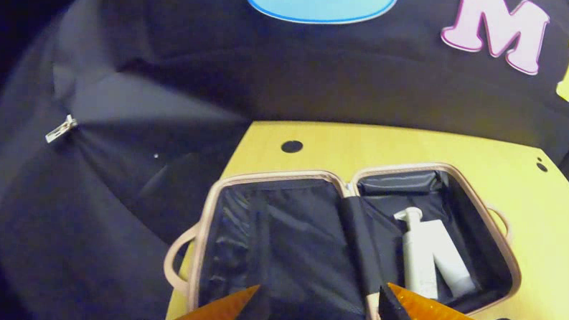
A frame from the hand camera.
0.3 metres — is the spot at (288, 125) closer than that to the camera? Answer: No.
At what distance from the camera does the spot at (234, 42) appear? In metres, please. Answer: 0.419
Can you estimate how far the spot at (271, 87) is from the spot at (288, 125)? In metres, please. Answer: 0.184
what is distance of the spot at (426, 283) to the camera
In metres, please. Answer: 0.240
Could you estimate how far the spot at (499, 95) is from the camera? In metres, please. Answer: 0.397
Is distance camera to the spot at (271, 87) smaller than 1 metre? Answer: Yes.
